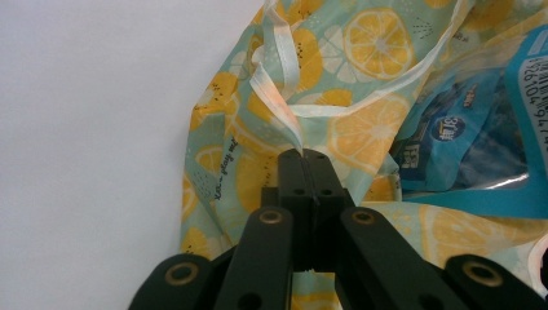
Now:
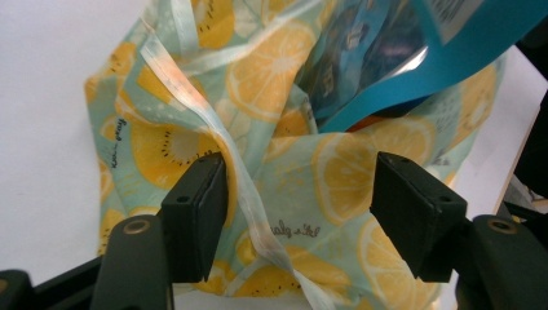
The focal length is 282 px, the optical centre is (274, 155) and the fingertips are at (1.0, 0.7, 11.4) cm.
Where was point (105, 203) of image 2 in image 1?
[186, 220]
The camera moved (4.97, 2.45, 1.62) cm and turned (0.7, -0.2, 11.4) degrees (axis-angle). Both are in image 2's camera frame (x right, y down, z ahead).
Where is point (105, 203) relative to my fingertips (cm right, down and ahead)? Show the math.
In image 1: (186, 220)
Lens distortion: small
With the camera's turn undone = (186, 220) rotated by (-0.7, 0.2, -11.4) degrees = (202, 240)
Disparity in x = 202 - 105 = 97 px
Pixels from centre = 202 - 274 = -72 px
Depth = (focal length × move right - pixels from centre × move ahead) / disparity = (282 × 4.97 - (-72) × 1.62) / 97 = (1401.54 - (-116.64)) / 97 = 1518.18 / 97 = 15.7 cm
Right of the camera = (x - centre x) × depth / focal length = (105 - 274) × 15.7 / 282 = -9.4 cm
Down from the camera = (y - centre y) × depth / focal length = (203 - 155) × 15.7 / 282 = 2.7 cm
From the fingertips = (right, down, depth) - fingertips = (-9.4, 2.7, 15.7) - (1.0, 0.7, 11.4) = (-10.4, 2.0, 4.3) cm
Would closing now pinch that exact spot? no
